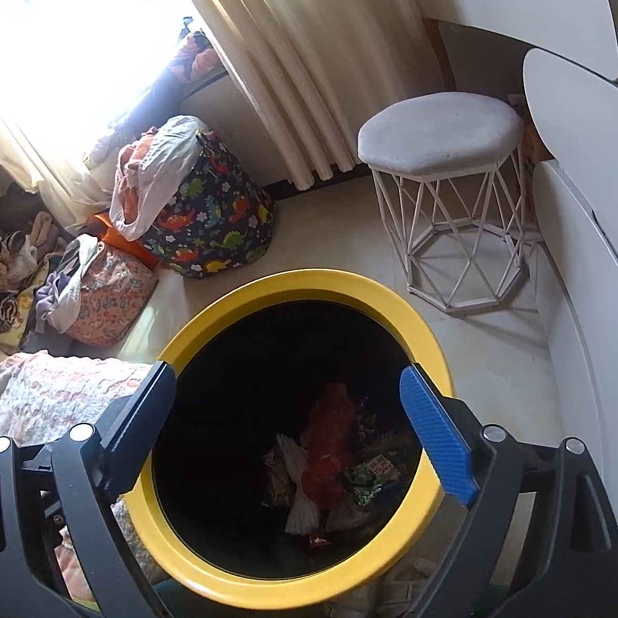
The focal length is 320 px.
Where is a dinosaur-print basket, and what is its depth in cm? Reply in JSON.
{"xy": [216, 226], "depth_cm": 110.3}
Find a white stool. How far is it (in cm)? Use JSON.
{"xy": [427, 141], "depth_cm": 48.2}
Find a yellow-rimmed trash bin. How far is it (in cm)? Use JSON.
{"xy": [285, 334], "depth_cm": 31.0}
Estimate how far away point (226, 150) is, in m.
1.15
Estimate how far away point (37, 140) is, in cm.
114.4
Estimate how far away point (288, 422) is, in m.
0.39
